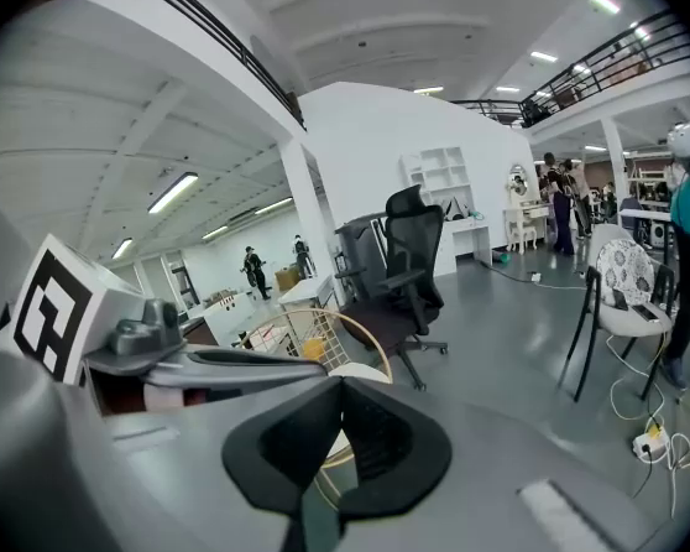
### Would the point at (195, 149) be farther from the viewpoint than the point at (224, 162)?
no

### Would the point at (416, 163) be farther from the viewpoint than the point at (449, 284)?
yes

### Would the point at (323, 269) be farther from the viewpoint than the point at (348, 145)?
no

